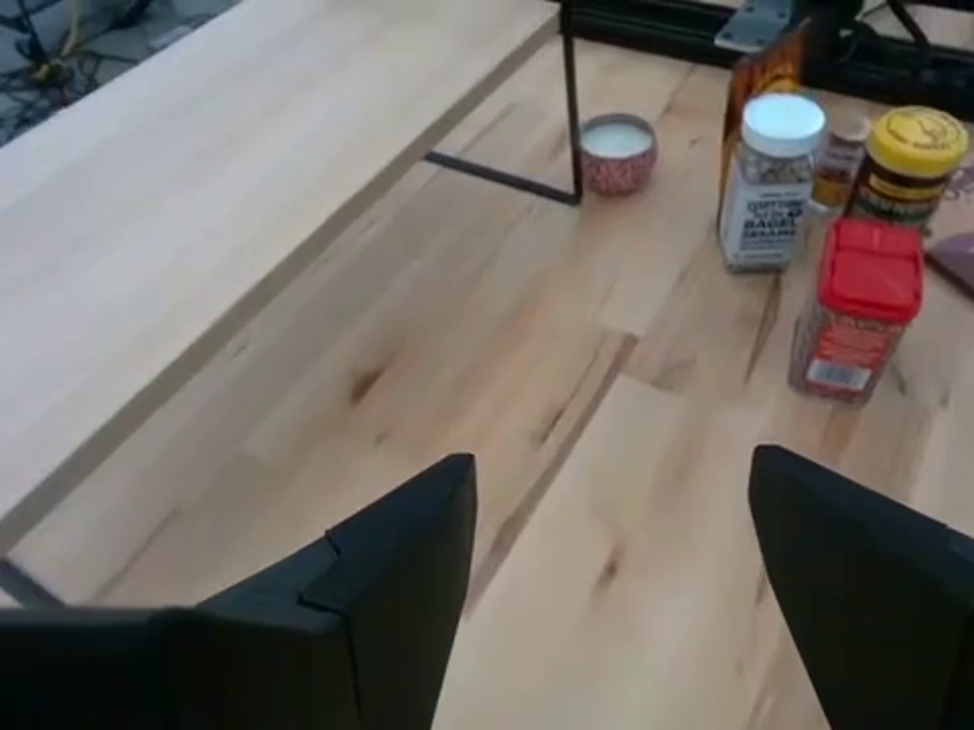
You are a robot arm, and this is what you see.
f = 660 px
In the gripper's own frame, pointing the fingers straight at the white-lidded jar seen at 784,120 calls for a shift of 11.4cm right and 6.2cm up.
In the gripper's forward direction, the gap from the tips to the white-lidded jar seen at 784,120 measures 29.2cm.
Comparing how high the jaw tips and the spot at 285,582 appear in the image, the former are higher.
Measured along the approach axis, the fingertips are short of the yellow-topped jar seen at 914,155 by 26.2cm.
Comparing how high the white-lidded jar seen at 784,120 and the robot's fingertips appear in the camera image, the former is higher.
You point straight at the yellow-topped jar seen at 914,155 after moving 17.5cm right and 4.5cm up.
